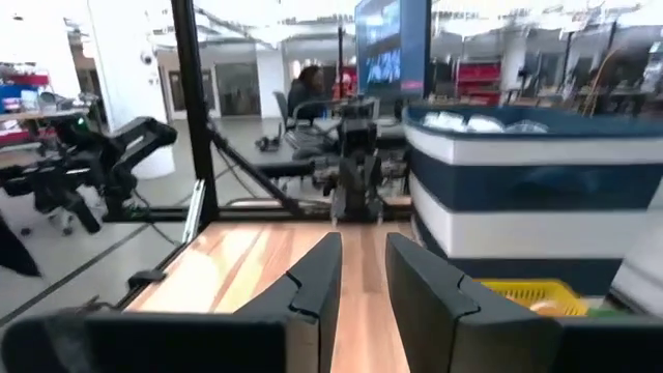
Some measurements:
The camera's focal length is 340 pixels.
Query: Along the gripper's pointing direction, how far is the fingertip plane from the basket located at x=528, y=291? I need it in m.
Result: 0.281 metres.
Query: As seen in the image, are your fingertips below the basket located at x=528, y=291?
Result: No.
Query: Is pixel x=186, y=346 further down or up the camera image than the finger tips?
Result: Pixel x=186, y=346 is further down in the camera image.
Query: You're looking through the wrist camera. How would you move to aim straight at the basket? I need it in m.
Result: Translate 0.257 metres to the right and 0.236 metres down.
